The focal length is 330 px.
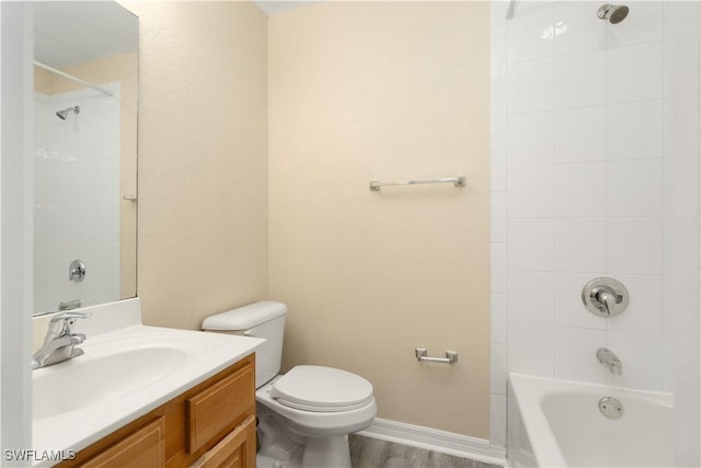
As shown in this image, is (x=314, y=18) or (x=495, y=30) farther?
(x=314, y=18)

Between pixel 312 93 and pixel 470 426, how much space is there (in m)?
2.01

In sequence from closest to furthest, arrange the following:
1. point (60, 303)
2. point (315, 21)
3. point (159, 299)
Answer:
point (60, 303) < point (159, 299) < point (315, 21)

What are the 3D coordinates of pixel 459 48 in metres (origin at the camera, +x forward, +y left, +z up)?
(1.67, -0.56, 0.94)

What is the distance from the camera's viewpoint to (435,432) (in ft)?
5.59

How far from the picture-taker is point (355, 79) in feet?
6.09

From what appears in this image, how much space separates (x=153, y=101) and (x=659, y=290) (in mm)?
2224

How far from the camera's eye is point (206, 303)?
59.4 inches

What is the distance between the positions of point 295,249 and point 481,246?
105 centimetres

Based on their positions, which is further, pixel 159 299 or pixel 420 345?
pixel 420 345

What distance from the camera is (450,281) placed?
5.53 ft

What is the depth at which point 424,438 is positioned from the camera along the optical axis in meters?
1.72

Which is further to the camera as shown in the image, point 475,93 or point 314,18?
point 314,18

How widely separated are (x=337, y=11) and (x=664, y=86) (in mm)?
1624

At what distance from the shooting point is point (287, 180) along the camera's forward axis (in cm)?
200

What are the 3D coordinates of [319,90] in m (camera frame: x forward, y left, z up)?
(1.93, 0.18, 0.84)

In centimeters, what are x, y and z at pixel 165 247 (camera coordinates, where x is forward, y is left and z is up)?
(131, 74, -5)

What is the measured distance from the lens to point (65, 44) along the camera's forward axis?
1028mm

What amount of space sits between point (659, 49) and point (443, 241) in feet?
3.95

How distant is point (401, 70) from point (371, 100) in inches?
8.5

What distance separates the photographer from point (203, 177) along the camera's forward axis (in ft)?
4.91

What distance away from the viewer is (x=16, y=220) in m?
0.33

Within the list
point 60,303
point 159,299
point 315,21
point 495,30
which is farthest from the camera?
point 315,21
